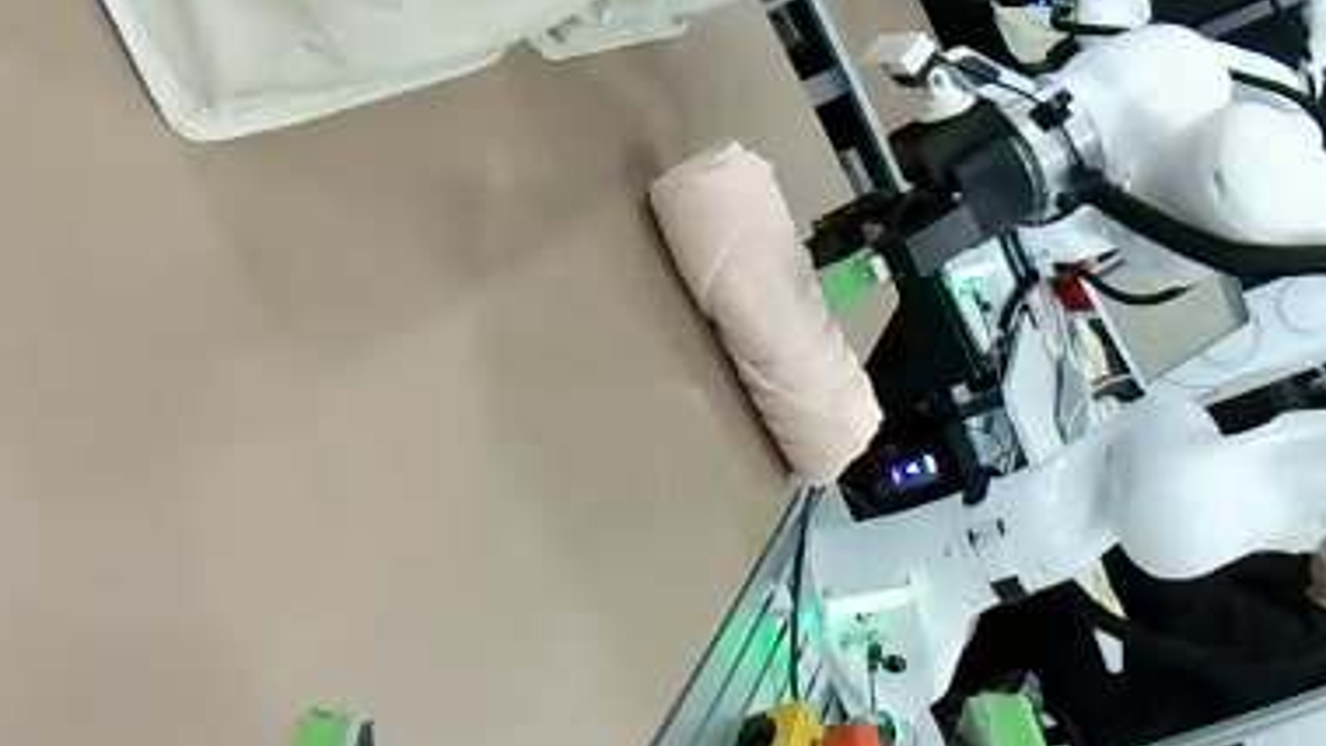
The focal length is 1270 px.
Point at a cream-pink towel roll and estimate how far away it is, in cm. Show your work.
Location: (718, 211)
Opposite edges: (697, 159), (842, 470)
Apparent size = sqrt((842 - 697)^2 + (470 - 159)^2) = 343 px
Real size ≈ 21.2 cm
Depth = focal length * real size / apparent size = 1270 * 21.2 / 343 = 78.5 cm
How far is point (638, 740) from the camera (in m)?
0.548
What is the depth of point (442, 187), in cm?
57.2
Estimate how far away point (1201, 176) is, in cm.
69.1
